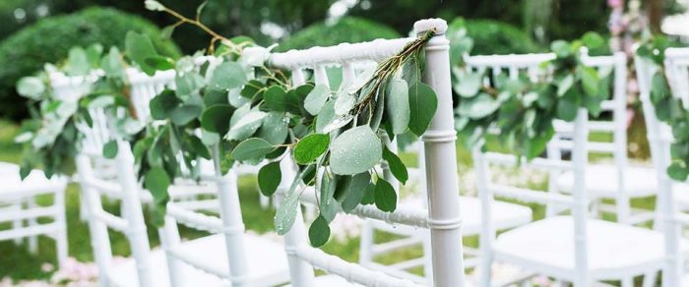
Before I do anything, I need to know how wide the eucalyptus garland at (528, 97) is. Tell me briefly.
About 0.34 meters, judging by the image.
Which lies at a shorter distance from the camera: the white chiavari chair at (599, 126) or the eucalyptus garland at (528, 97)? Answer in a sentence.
That would be the eucalyptus garland.
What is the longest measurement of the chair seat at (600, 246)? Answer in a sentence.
I'd put the chair seat at (600, 246) at 0.36 meters.
